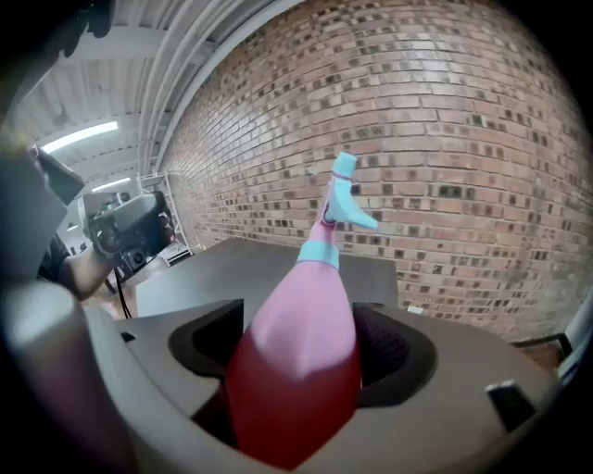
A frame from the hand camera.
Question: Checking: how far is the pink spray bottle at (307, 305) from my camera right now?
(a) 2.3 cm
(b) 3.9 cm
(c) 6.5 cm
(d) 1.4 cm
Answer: c

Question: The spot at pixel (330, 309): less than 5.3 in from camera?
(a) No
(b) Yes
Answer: b

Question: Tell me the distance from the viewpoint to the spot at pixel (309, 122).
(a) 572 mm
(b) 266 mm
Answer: a

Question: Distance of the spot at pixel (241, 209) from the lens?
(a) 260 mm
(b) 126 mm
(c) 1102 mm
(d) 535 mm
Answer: c

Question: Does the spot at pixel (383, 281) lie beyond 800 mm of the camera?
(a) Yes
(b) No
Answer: b

